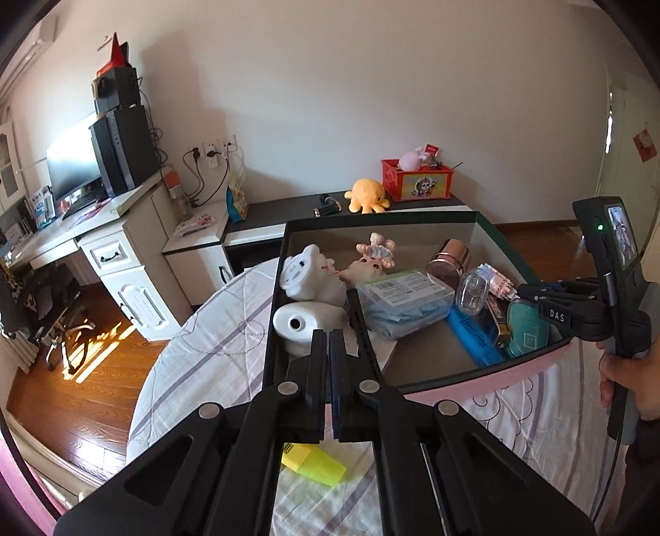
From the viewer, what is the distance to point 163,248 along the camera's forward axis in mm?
983

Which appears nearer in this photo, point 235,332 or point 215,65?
point 235,332

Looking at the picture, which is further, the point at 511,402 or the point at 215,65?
the point at 215,65

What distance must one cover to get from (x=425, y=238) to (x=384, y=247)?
0.10 m

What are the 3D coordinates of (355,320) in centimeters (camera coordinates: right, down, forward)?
(2.6, 4.1, 20.6)

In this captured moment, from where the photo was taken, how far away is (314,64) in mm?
903

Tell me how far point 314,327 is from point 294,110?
3.886ft

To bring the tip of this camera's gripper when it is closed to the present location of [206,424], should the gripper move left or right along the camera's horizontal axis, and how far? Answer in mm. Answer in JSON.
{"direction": "left", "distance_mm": 31}

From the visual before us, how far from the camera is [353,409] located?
2.63 inches

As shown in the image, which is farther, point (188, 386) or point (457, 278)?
point (457, 278)

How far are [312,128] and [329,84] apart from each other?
249 millimetres

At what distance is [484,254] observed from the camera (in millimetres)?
315

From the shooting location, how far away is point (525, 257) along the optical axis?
1.40 metres

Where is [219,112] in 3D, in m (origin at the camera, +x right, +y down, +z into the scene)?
(-0.504, -0.766, 0.978)

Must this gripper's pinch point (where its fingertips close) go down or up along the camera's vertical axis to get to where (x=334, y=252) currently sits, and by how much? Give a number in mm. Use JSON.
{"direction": "up", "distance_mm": 61}

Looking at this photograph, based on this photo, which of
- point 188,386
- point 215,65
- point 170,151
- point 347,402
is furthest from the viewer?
point 170,151

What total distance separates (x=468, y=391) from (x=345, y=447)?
0.11m

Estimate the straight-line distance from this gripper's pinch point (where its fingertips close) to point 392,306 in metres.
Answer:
0.09

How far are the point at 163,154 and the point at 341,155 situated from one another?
37.40 inches

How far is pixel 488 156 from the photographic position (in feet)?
4.18

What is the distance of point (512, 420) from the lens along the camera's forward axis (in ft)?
0.49

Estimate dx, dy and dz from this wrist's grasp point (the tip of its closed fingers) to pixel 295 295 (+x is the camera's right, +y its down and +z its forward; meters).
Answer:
(-0.024, -0.013, 0.092)

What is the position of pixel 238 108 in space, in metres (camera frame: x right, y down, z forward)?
(-0.410, -0.779, 0.983)

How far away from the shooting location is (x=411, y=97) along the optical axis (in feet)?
3.42

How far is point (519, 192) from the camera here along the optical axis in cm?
146.2

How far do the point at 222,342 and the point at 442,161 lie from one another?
58.92 inches

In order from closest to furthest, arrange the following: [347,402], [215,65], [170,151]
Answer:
[347,402] → [215,65] → [170,151]
